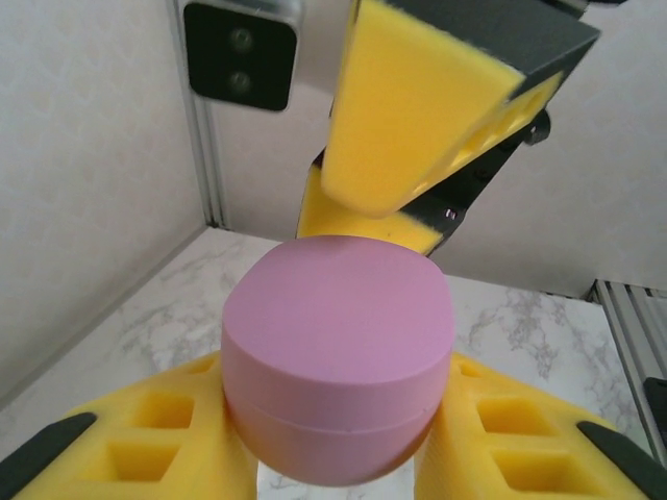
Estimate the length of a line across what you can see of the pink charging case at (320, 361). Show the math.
Real size ≈ 3.4 cm
Endpoints: (222, 361), (449, 361)
Size in the image = 449 − 222 = 227 px
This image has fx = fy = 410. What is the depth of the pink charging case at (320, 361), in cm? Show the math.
Distance from the camera = focal length × real size ÷ size in the image = 410 × 3.4 ÷ 227 = 6.1 cm
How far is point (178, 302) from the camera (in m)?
0.620
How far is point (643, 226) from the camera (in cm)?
61.8
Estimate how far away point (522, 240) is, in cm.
69.0
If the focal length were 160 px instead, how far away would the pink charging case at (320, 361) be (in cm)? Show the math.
Distance from the camera = focal length × real size ÷ size in the image = 160 × 3.4 ÷ 227 = 2.4 cm
